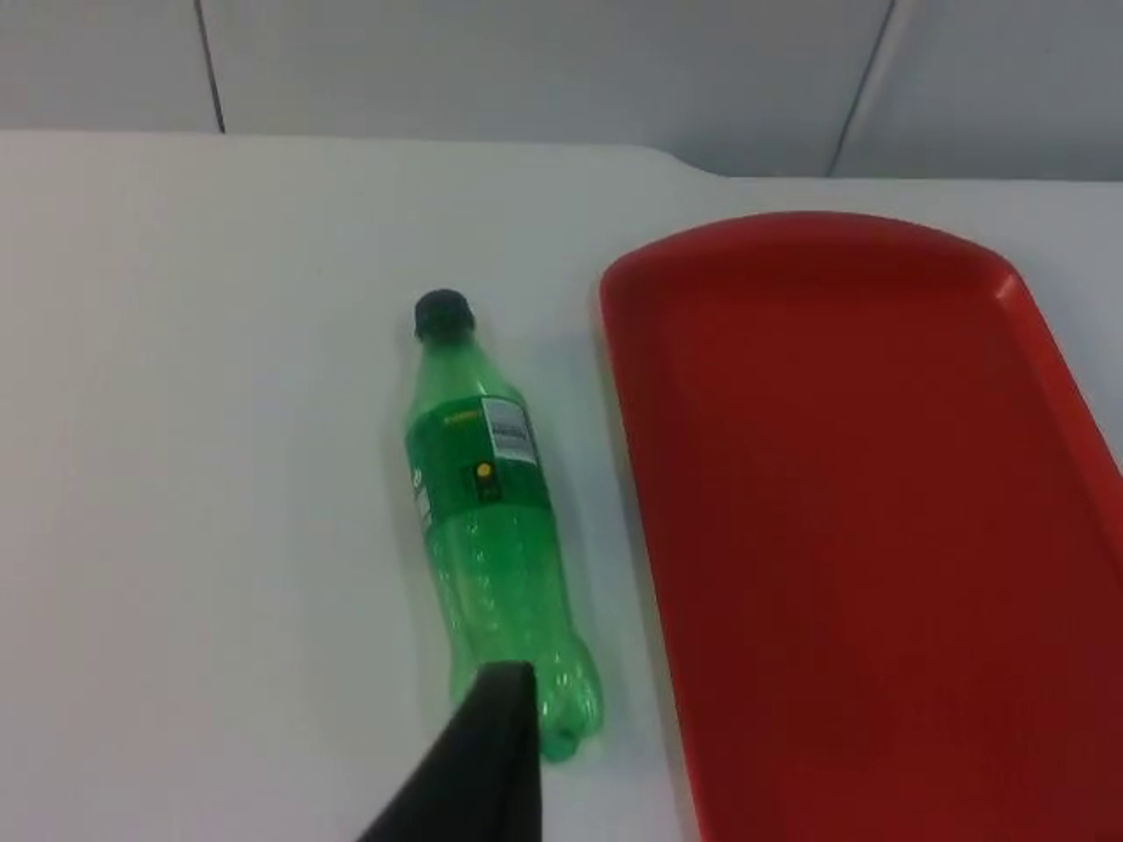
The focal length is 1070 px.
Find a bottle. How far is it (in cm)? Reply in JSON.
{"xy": [481, 495], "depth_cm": 46.7}
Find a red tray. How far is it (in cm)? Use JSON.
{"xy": [879, 486], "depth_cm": 55.8}
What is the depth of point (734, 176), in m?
0.710
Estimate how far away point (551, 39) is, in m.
0.629
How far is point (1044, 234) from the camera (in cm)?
69.0
